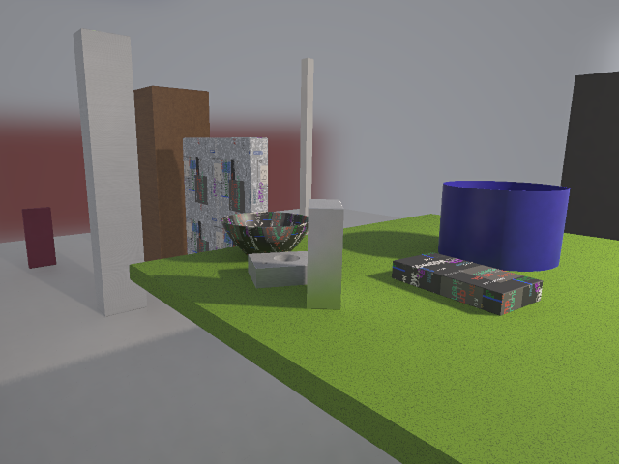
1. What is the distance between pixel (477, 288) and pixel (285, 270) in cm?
26.4 centimetres.
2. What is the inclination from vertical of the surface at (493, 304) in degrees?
0°.
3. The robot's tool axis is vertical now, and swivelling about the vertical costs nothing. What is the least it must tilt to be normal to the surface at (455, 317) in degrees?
0°.
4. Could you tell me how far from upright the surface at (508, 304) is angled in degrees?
0°.
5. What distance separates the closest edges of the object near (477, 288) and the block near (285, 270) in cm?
11.9 centimetres.
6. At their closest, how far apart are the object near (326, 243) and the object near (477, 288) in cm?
10.3 centimetres.
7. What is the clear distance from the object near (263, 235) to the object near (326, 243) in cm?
10.7 centimetres.
